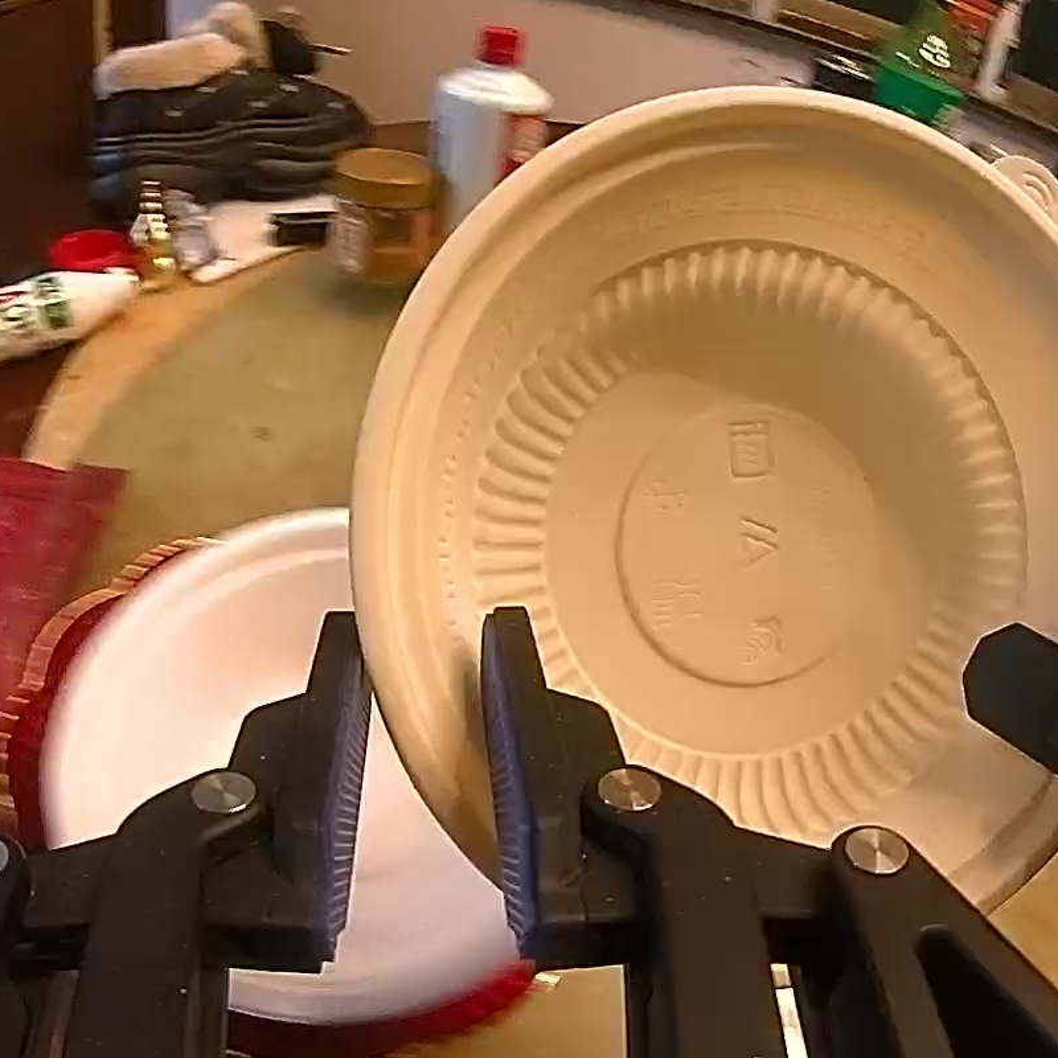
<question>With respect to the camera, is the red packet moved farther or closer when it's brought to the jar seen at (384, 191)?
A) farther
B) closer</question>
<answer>A</answer>
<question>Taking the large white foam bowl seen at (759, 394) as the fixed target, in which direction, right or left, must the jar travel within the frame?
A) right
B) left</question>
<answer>A</answer>
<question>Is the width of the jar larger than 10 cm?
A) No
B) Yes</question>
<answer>A</answer>
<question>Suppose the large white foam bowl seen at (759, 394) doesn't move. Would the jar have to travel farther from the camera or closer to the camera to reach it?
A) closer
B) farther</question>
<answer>A</answer>
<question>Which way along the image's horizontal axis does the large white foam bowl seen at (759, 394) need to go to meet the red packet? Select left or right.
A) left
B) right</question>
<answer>A</answer>
